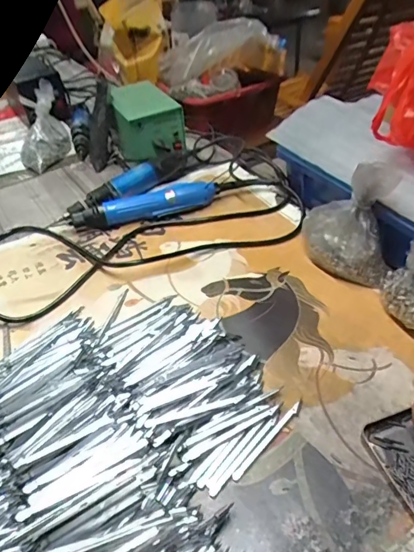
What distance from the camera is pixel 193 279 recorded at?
54.1cm

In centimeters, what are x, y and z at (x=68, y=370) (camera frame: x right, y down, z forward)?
(-12.8, 8.7, 40.6)

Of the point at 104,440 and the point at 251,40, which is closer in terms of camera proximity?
the point at 104,440

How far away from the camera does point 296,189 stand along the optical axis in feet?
2.222

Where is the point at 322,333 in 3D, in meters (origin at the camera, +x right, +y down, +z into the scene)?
(0.121, 0.060, 0.462)

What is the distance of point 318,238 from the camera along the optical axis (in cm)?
53.1

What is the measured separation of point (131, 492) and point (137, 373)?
0.120 metres

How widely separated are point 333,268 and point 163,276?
20.6 cm

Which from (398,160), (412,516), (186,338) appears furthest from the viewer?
(398,160)

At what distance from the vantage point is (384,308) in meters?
0.475

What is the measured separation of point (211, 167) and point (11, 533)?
0.620 m

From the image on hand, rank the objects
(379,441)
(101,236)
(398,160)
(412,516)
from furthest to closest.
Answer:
(101,236)
(398,160)
(379,441)
(412,516)

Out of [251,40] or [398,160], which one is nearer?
[398,160]

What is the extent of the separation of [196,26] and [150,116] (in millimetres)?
793

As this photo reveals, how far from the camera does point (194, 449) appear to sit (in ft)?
1.210

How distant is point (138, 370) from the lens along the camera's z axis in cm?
41.9

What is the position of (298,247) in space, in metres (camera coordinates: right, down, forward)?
(0.117, -0.036, 0.566)

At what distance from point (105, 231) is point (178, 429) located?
1.170 feet

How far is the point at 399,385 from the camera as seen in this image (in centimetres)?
41.0

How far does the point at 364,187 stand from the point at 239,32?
796 mm

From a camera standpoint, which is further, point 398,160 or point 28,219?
point 28,219

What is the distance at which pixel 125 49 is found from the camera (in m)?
1.141

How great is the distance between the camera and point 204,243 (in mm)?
605
